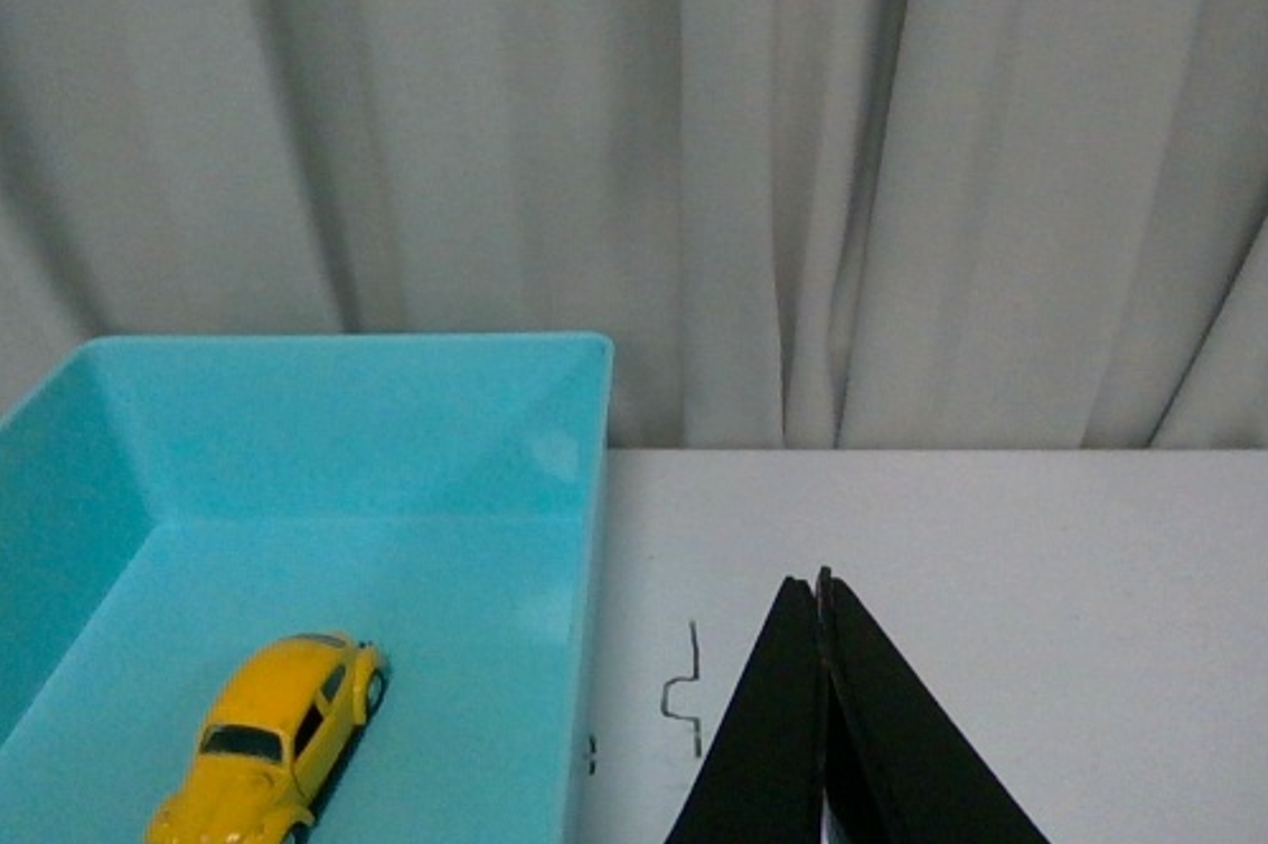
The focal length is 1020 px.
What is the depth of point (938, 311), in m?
0.506
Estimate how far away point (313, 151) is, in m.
0.462
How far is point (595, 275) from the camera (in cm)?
51.0
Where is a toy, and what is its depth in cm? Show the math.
Position in the image: (278, 730)
Edges: (202, 729), (321, 792)
Apparent span = √((321 − 202)² + (792 − 729)²) = 135 px
Real span ≈ 4.6 cm
Depth = focal length × real span / apparent span = 1020 × 4.6 / 135 = 34.8 cm
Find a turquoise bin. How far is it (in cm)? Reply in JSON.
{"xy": [186, 502], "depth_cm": 49.4}
